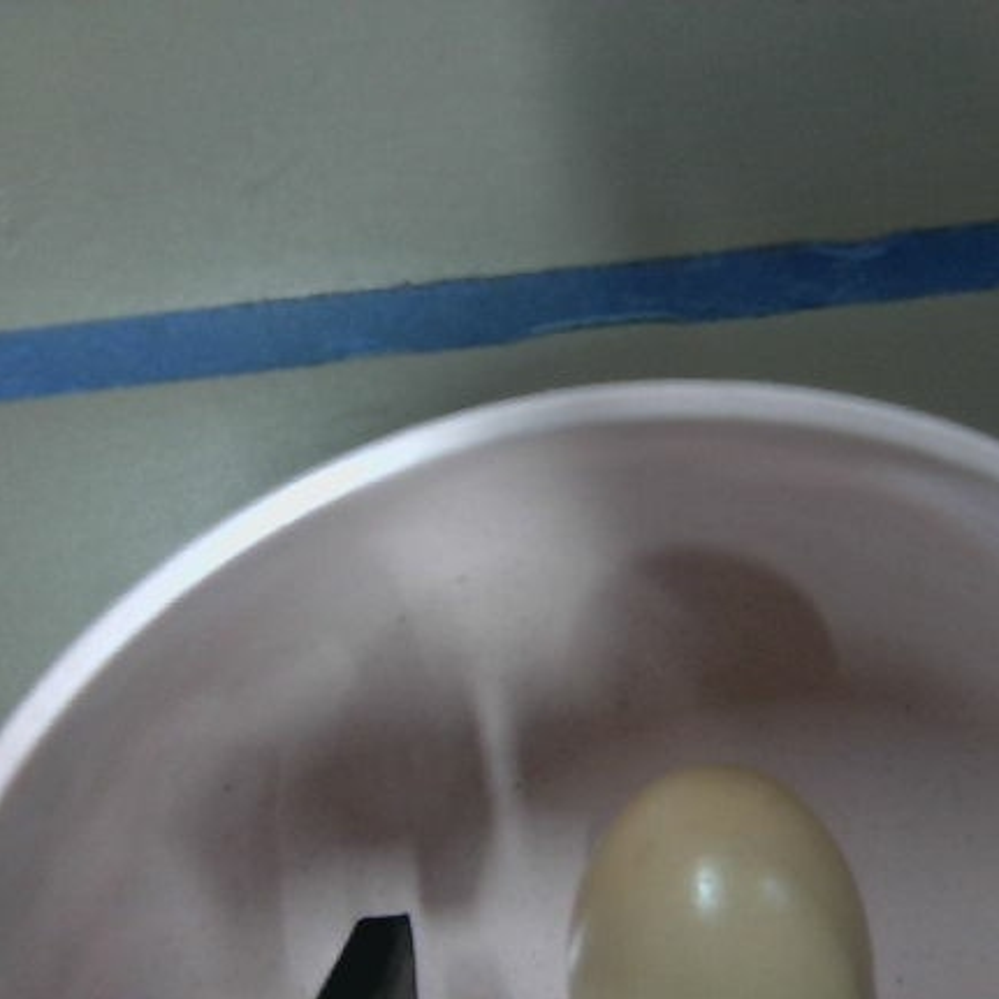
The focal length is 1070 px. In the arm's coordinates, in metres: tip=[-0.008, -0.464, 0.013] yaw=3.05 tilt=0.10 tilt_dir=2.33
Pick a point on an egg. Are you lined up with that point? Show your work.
Egg: at (722, 937)
Spot straight below the gripper: (717, 944)
Offset right in the picture ≈ -0.001 m
Offset up in the picture ≈ 0.009 m
Picture right, in the arm's axes = (cos(yaw), sin(yaw)) = (cos(3.05), sin(3.05)) = (-0.996, 0.091)
Picture up, in the arm's axes = (-sin(yaw), cos(yaw)) = (-0.091, -0.996)
Move = offset right × picture right + offset up × picture up = -0.001 × (-0.996, 0.091) + 0.009 × (-0.091, -0.996) = (0.000, -0.009) m
Target = tip + move = (-0.008, -0.464) + (0.000, -0.009) = (-0.008, -0.473) m
Distance to move = √(0.000² + (-0.009)²) = 0.009 m
Lined up (within 0.02 m)? 0.009 < 0.02, so yes
